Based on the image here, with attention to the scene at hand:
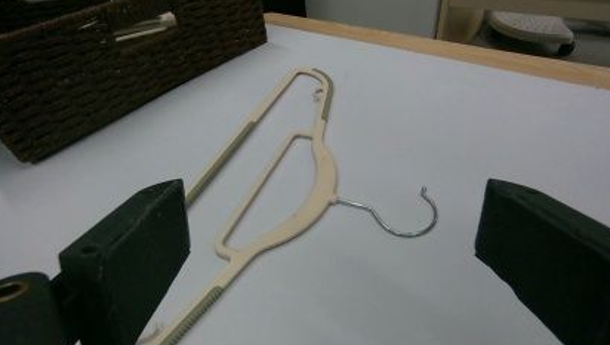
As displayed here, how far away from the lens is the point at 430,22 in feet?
4.55

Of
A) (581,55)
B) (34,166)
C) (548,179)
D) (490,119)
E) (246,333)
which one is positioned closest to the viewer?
(246,333)

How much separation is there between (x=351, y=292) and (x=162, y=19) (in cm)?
39.8

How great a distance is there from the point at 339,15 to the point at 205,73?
1324 mm

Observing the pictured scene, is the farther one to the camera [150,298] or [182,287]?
[182,287]

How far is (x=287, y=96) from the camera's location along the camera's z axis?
1.305ft

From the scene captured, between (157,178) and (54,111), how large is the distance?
15.4cm

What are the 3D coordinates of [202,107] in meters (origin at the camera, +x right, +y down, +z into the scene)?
(-0.129, -0.082, 0.403)

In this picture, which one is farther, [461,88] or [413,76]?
[413,76]

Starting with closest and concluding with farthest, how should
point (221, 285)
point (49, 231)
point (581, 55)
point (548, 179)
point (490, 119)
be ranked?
point (221, 285)
point (548, 179)
point (49, 231)
point (490, 119)
point (581, 55)

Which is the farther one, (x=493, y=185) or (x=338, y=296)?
(x=338, y=296)

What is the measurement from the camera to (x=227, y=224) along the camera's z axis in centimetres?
26.1

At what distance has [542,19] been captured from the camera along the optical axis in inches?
60.73

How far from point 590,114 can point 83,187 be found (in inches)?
19.54

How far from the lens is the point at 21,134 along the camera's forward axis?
1.100 feet

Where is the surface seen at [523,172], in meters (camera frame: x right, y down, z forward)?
(0.179, 0.000, 0.264)

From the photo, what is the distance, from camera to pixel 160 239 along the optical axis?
77 mm

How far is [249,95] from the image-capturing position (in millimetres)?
411

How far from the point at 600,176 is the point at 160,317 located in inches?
13.42

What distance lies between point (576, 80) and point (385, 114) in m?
0.24

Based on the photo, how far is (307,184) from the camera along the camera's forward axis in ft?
0.94

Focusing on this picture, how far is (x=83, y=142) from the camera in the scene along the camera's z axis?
38.0 cm

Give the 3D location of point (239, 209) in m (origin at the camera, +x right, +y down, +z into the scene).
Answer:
(-0.056, 0.031, 0.271)
